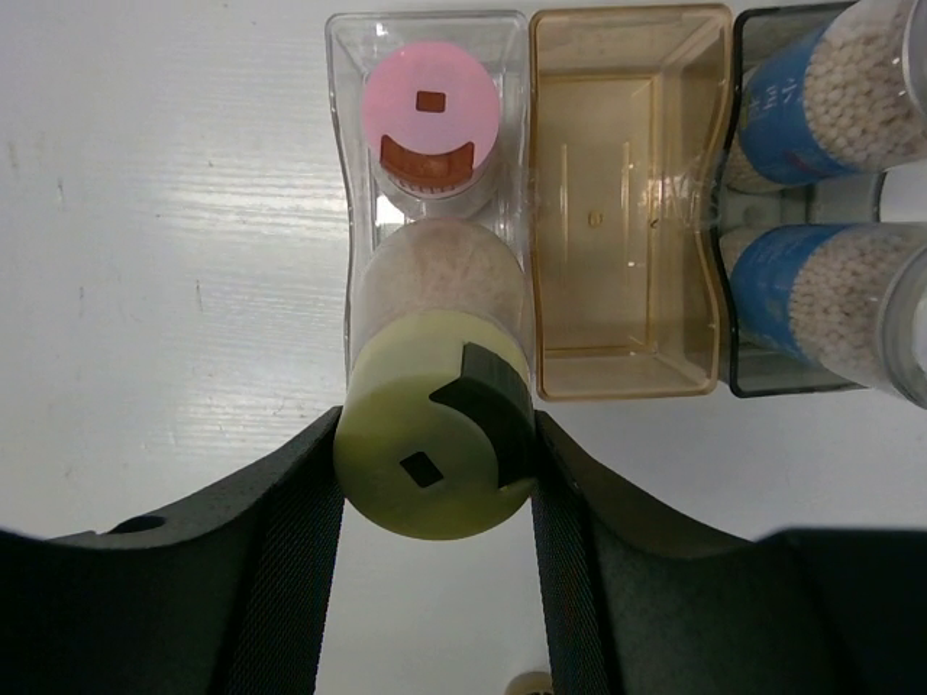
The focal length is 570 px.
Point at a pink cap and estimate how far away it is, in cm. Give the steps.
Location: (429, 107)
Edges: (430, 42), (430, 184)
Size in the image = 184 - 42 = 142 px
True size ~ 4.4 cm
Distance from the camera = focal length * true size / size in the image = 570 * 4.4 / 142 = 17.7 cm
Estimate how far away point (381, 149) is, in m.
0.187
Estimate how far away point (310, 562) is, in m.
0.107
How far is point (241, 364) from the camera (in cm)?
31.1
